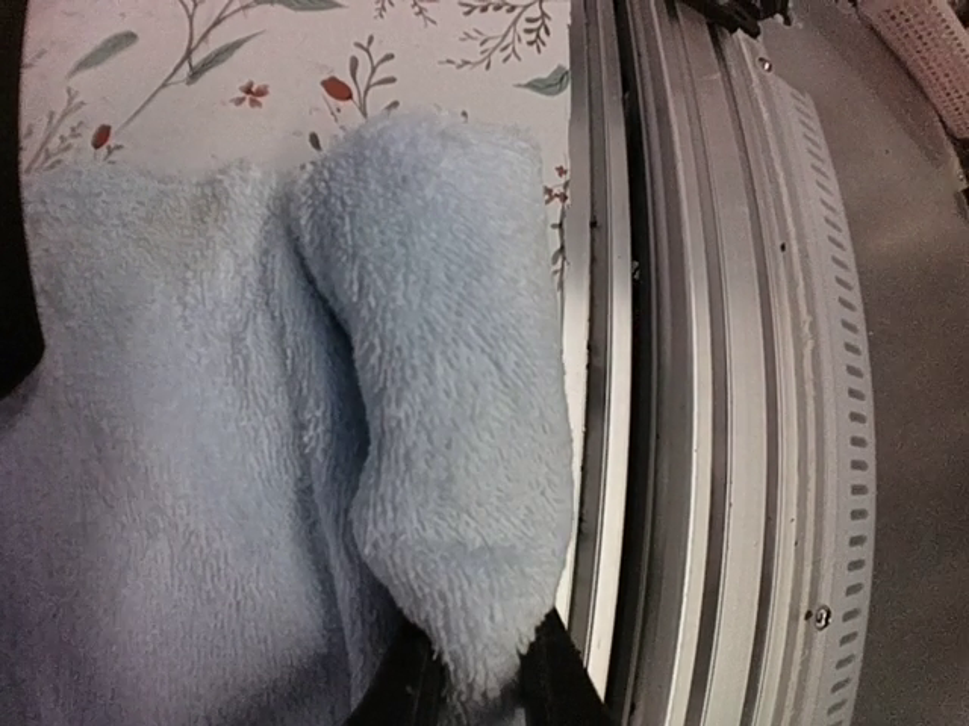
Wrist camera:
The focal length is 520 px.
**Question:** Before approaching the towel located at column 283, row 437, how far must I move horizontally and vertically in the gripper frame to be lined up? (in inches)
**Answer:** Shift 1.5 in left and 1.3 in up.

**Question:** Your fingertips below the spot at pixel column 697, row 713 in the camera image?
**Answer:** No.

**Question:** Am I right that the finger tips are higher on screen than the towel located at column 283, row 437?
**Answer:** No.

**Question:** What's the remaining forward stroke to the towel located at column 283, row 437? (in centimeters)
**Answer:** About 1.5 cm, forward only.

